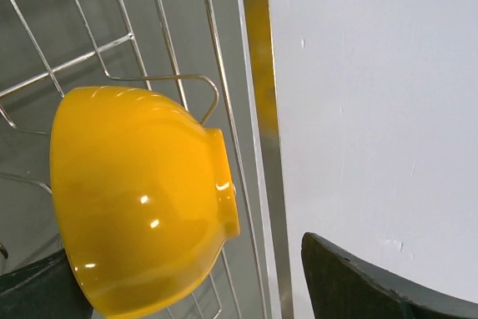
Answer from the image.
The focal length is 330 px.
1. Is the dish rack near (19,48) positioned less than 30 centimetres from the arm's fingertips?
yes
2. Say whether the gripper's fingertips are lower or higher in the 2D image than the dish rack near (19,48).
lower
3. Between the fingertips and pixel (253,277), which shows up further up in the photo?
the fingertips
